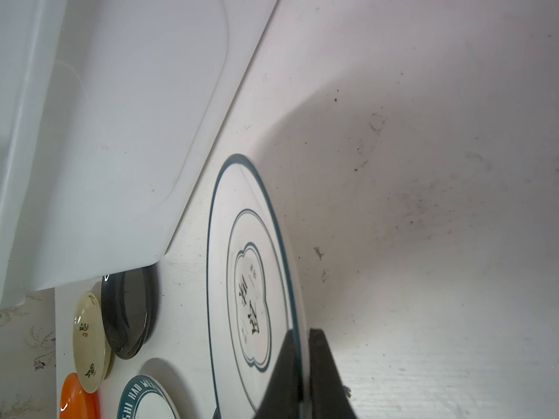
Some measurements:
Quick check: how far is the spot at pixel [208, 114] from the spot at pixel [109, 100] in meters?
0.078 m
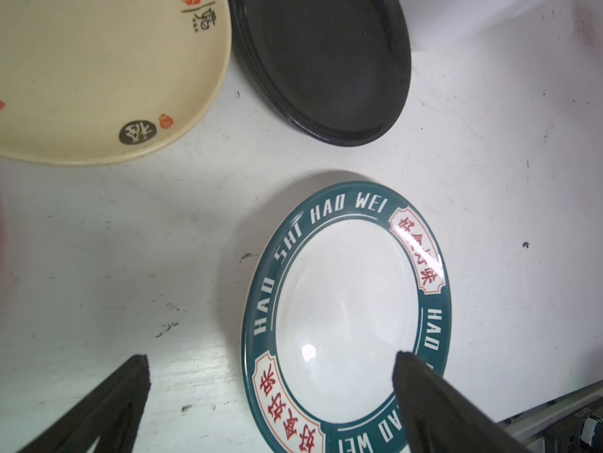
Quick check: how far is the spot at pixel [370, 190] from the spot at pixel [253, 252] in meters?
0.094 m
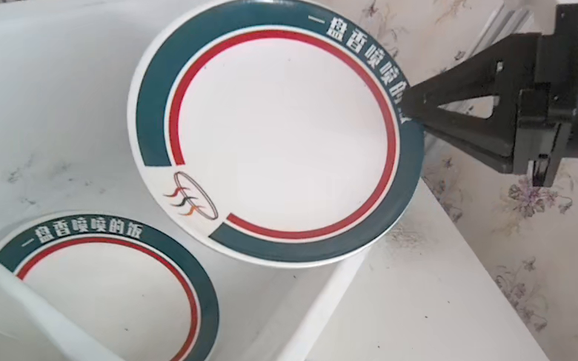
Quick check: how far is the spot at pixel [422, 245] from the spot at pixel [404, 341] in meters?
0.190 m
